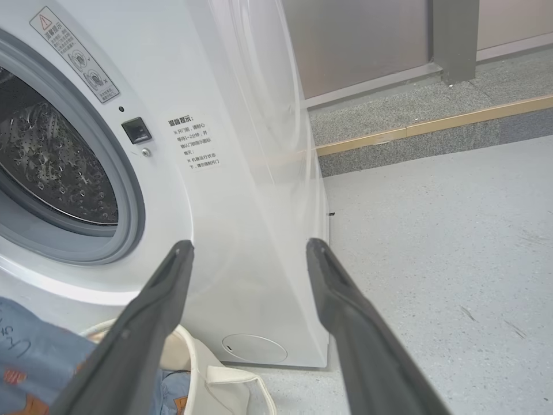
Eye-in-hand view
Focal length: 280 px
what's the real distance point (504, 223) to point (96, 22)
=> Approximately 80.8 cm.
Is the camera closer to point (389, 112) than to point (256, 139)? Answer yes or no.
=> No.
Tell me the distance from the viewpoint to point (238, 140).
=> Approximately 24.6 cm.
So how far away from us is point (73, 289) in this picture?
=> Approximately 47.7 cm.
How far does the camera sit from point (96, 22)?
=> Approximately 19.4 cm.
